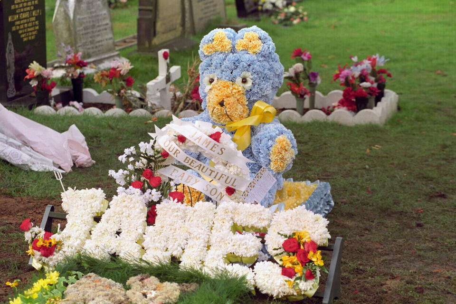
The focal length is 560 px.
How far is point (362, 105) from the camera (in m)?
7.40
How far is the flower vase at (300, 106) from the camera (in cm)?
759.8
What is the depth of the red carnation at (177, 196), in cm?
371.9
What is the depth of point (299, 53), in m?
7.37
